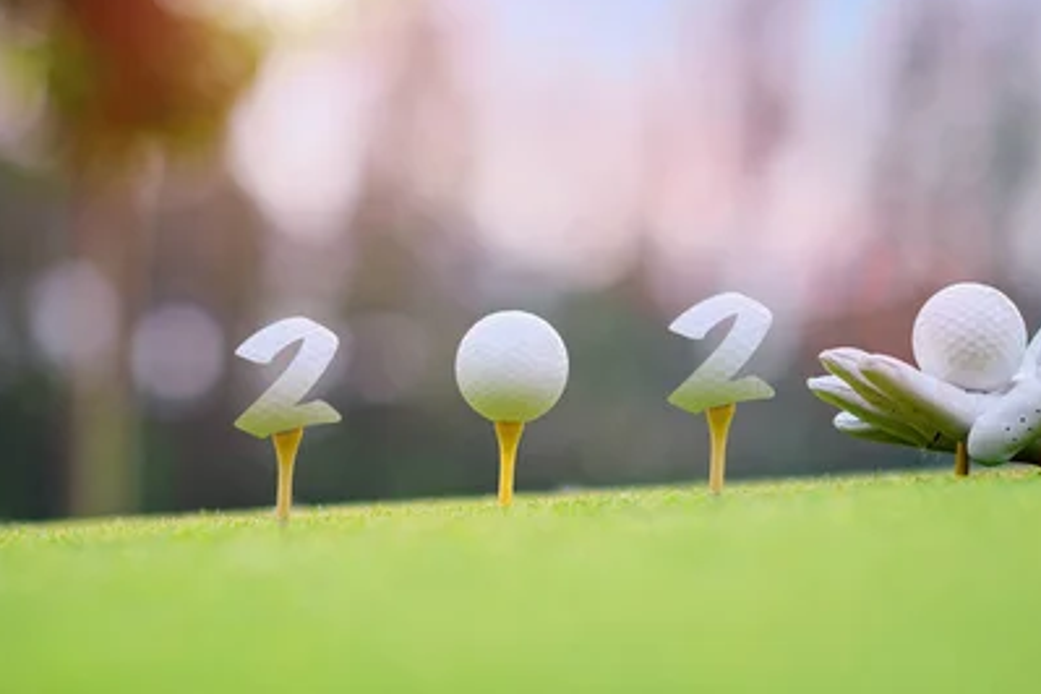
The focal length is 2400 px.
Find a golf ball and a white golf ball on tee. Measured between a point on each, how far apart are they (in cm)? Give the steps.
Golf ball: at (512, 366), depth ~ 92.7 cm
White golf ball on tee: at (969, 337), depth ~ 94.6 cm
Gap in the image plane ~ 17.8 cm
Depth gap = 94.6 - 92.7 = 1.9 cm
Total distance = sqrt(gap in the image plane**2 + depth gap**2) = sqrt(17.8**2 + 1.9**2) = 17.9 cm
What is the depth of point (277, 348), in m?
0.891
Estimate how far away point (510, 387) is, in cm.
92.8
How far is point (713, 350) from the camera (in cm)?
94.1
